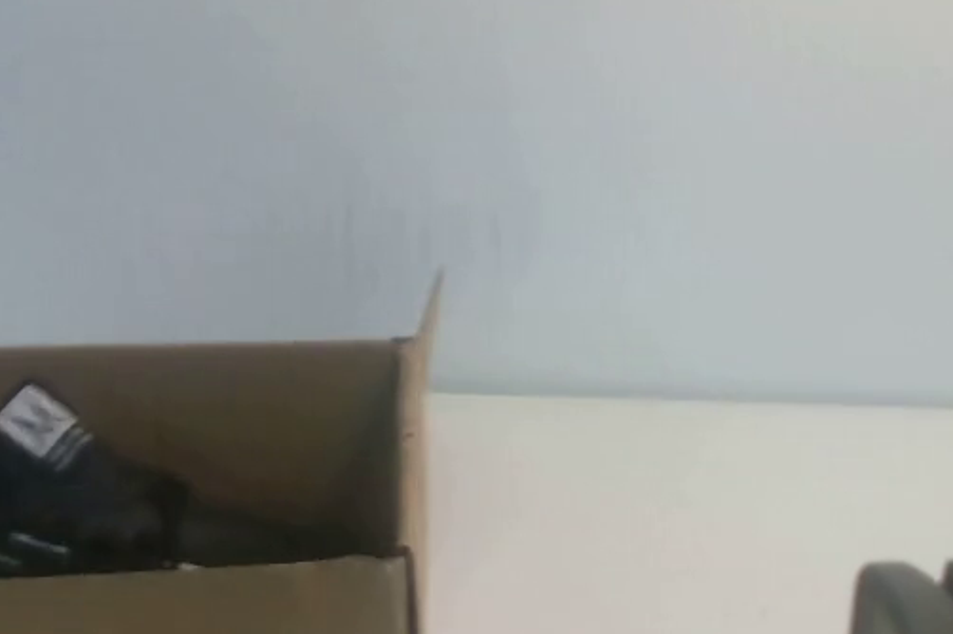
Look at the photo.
**Question:** How far should the jaws open to grab the white tongue tag seen at (38, 424)? Round it. Tell me briefly.
**Answer:** I'd say 4 centimetres.

**Question:** Looking at this photo, what's the depth of the white tongue tag seen at (38, 424)? Round it. Tell me briefly.
**Answer:** Approximately 52 centimetres.

